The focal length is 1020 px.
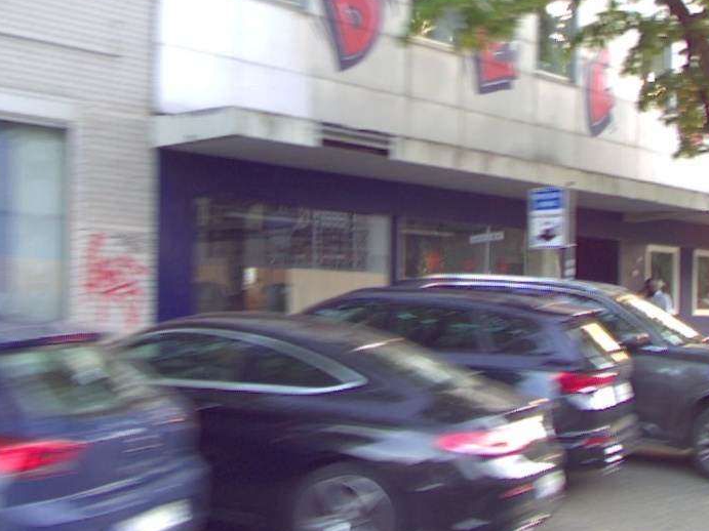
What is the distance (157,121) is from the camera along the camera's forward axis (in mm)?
11910

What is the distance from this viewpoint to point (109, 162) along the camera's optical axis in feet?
37.9

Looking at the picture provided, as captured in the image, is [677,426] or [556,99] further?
[556,99]

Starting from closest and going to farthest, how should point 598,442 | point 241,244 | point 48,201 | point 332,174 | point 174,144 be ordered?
point 598,442
point 48,201
point 174,144
point 332,174
point 241,244

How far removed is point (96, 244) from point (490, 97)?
7431mm

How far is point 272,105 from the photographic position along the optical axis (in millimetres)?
13206

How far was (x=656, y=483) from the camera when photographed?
29.3ft

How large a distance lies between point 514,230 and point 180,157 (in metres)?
8.17

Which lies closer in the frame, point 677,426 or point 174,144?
point 677,426

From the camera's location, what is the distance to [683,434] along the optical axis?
9675 mm

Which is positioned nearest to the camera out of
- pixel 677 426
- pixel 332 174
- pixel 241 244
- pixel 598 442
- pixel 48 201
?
pixel 598 442

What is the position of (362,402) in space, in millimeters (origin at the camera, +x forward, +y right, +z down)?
(5966, 39, 770)

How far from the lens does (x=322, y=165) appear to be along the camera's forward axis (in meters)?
13.7

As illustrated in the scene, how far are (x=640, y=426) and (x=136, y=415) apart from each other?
5268 millimetres

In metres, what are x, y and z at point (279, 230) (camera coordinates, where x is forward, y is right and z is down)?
(16.94, -1.27, -0.56)

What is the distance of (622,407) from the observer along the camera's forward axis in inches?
319

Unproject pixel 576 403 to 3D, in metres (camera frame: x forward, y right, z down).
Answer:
(7.82, 1.65, 1.01)

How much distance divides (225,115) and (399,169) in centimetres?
373

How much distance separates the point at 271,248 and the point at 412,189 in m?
5.50

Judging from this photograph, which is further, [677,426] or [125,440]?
[677,426]

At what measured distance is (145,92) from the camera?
39.1ft

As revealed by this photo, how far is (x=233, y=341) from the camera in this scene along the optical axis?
6.57m

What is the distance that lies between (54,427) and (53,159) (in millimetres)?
7550
